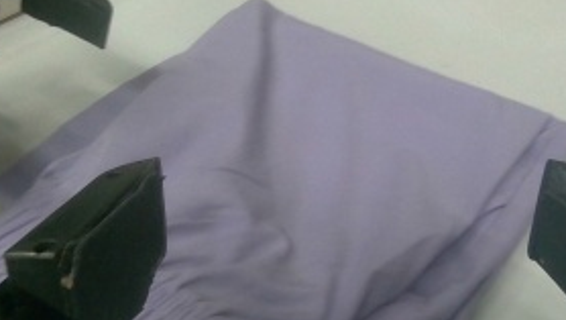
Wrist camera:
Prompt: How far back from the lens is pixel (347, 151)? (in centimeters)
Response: ~22.3 cm

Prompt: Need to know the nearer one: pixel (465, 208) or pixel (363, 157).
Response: pixel (465, 208)

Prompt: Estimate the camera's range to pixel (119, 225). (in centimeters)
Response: ~7.5 cm

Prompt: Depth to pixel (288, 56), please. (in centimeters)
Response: ~28.3 cm

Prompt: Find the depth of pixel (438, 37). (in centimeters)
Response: ~27.9 cm

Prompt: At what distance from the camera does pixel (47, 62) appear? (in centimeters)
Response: ~31.2 cm

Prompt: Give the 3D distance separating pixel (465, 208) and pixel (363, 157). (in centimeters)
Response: ~5.6 cm

